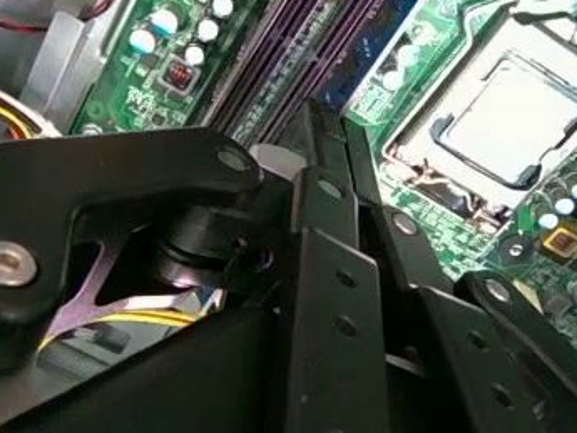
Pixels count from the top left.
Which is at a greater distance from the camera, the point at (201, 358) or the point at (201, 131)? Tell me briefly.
Probably the point at (201, 131).

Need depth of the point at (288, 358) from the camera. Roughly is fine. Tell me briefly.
About 76 mm.

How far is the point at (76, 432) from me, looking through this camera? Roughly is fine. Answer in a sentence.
That's 63 mm.

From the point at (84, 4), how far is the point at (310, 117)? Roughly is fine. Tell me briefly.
Looks like 101 mm.

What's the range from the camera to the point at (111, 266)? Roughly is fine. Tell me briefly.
109 mm or so.

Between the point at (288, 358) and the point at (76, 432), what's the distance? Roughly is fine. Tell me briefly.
~24 mm

